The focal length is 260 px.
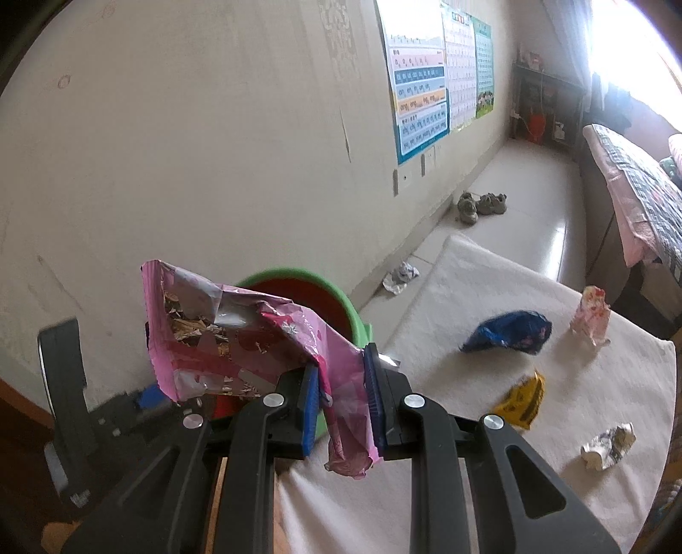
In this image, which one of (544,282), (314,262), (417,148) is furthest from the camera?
(417,148)

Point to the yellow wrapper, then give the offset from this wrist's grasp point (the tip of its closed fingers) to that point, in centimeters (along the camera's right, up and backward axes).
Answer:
(523, 400), offset (18.1, -7.7, -6.9)

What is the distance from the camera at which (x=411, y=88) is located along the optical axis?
0.568m

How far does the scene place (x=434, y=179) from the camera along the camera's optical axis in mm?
911

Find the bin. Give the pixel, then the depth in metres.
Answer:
[349, 315], 0.297 metres

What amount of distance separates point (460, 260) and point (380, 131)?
0.419m

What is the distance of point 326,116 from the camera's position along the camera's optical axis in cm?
44.1

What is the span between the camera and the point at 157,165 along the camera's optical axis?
0.271 meters

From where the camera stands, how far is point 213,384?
104 millimetres

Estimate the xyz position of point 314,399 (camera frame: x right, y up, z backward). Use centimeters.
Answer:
(-0.9, -3.8, -8.2)

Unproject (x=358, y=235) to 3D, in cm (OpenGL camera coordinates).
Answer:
(4.7, 14.0, -70.7)

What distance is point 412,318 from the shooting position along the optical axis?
1.042ft

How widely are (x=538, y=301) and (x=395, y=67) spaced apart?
62.9cm

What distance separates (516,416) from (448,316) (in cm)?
15.2

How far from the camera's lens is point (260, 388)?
0.106m

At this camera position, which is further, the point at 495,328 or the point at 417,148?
the point at 417,148

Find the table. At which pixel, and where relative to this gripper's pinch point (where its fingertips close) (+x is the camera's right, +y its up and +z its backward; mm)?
(469, 280), offset (178, 45, -207)

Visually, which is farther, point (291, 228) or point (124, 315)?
point (291, 228)

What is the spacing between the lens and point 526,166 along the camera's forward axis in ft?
4.399

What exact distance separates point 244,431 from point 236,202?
0.415 metres

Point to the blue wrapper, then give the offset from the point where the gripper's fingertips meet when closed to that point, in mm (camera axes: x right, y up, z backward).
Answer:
(507, 332), offset (184, -15, -118)

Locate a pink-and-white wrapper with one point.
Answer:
[592,315]
